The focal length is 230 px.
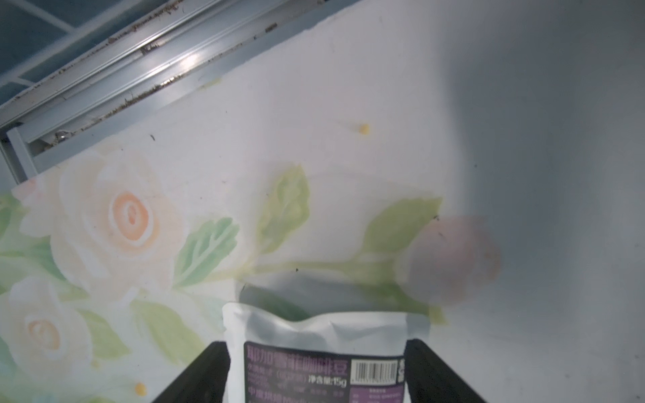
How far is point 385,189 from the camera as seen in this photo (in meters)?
0.10

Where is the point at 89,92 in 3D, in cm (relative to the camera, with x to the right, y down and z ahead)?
(-12.2, -6.3, 12.2)

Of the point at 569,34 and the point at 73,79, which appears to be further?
the point at 73,79

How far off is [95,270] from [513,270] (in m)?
0.22

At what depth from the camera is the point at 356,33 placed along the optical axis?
9.8cm

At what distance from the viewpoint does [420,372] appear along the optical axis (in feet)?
0.26

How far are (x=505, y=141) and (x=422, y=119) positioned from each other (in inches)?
1.42

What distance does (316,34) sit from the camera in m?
0.10

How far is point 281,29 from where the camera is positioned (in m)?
0.10

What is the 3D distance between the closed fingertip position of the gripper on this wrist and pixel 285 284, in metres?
0.03

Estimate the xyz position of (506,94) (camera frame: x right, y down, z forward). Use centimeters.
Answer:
(8.1, -4.8, 9.5)

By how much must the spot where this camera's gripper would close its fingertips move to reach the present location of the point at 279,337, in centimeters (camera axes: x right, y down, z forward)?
(-1.8, 0.5, 1.6)

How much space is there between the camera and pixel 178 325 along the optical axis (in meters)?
0.13

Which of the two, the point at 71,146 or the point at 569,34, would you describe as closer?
the point at 569,34

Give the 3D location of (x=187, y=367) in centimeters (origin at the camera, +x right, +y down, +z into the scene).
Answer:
(-7.2, 8.0, 12.7)

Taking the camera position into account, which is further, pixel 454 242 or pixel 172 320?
pixel 172 320

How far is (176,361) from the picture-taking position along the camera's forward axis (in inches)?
5.12

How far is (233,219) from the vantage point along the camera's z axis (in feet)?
0.38

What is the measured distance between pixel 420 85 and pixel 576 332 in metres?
0.13

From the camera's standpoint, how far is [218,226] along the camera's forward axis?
0.12 metres

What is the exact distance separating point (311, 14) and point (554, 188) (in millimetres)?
128

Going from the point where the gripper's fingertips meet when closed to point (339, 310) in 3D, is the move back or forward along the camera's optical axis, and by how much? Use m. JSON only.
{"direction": "forward", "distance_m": 0.019}

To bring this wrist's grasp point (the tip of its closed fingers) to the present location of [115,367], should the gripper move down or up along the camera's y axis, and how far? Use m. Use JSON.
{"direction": "down", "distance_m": 0.035}

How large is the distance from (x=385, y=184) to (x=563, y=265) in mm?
86

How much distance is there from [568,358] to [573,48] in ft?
0.42
